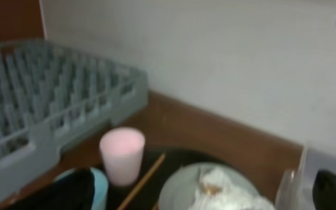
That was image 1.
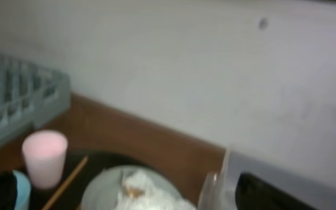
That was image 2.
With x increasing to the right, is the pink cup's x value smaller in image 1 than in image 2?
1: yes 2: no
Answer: 2
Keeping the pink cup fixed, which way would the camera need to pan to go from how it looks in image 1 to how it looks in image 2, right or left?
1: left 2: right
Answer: 2
